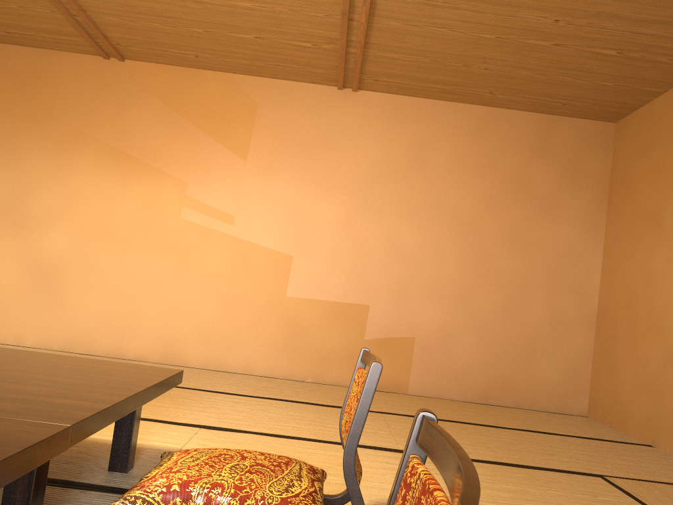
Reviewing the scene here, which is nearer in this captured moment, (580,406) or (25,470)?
(25,470)

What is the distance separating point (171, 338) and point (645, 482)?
3515 mm

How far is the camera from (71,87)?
16.2 ft

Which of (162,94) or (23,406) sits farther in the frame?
(162,94)

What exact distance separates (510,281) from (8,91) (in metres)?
4.53

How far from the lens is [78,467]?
2.06 metres

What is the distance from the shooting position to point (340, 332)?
15.9ft

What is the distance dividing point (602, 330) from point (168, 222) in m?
3.69

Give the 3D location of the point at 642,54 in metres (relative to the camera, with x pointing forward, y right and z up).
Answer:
(3.74, 1.96, 1.34)

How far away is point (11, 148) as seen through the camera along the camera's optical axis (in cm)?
489

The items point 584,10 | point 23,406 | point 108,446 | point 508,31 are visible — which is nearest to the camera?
point 23,406

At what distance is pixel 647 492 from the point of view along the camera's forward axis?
8.77 ft

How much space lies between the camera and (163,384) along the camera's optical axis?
1.97m

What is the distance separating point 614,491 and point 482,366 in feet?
7.32

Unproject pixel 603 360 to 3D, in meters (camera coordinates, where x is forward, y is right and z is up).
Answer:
(4.68, 2.14, -0.77)

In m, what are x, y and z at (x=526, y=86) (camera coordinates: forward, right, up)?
(4.46, 1.46, 1.36)

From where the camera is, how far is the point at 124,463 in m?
2.05

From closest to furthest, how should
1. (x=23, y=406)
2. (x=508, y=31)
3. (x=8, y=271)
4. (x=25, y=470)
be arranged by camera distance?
1. (x=25, y=470)
2. (x=23, y=406)
3. (x=508, y=31)
4. (x=8, y=271)

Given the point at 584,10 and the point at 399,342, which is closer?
the point at 584,10

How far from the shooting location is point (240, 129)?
194 inches

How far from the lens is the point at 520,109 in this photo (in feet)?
16.3

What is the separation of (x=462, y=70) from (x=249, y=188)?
76.3 inches

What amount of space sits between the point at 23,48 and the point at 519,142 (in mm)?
4287
